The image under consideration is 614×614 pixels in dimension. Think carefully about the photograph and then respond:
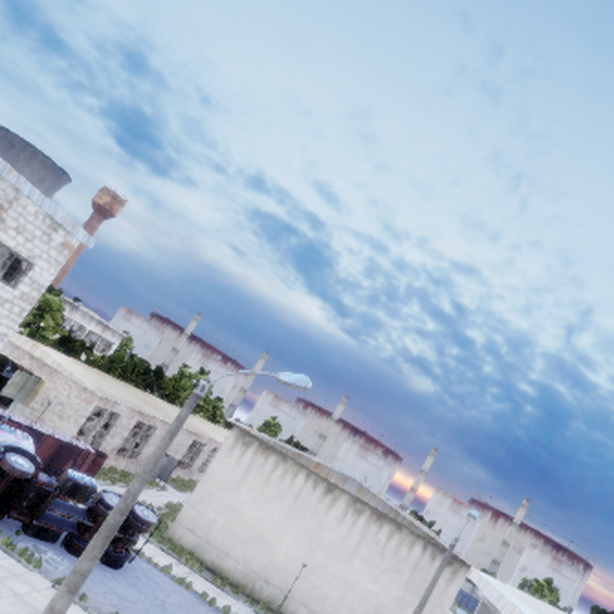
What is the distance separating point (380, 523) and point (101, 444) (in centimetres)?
2197

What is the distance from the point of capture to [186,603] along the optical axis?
26975 millimetres

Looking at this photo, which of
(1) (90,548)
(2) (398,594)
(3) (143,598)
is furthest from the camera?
(2) (398,594)

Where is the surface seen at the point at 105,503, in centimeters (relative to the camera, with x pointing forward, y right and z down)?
(2576, -850, 861)

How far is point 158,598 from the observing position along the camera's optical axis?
25879 mm

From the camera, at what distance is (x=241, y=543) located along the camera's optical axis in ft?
112

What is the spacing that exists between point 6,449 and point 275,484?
15253 mm

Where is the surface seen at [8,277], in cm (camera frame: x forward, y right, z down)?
(2193, -1023, -84)

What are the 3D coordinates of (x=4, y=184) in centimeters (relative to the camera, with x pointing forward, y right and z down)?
(1860, -866, -343)

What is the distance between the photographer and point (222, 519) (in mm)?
34831

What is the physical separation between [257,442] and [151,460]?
71.5ft

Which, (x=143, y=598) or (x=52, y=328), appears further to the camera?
(x=52, y=328)

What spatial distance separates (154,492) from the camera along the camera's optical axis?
4738cm

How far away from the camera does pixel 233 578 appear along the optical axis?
3355cm

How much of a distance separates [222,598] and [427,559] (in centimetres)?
1145

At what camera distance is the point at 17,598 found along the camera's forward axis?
19.6 metres

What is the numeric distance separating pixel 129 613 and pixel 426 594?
43.1 feet

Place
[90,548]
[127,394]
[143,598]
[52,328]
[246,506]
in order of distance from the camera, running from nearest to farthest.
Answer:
1. [90,548]
2. [143,598]
3. [246,506]
4. [127,394]
5. [52,328]

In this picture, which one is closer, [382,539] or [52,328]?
[382,539]

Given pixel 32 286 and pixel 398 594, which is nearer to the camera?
pixel 32 286

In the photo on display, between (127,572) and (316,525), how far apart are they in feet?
36.3

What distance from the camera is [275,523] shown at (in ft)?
112

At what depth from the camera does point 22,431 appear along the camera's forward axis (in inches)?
1146
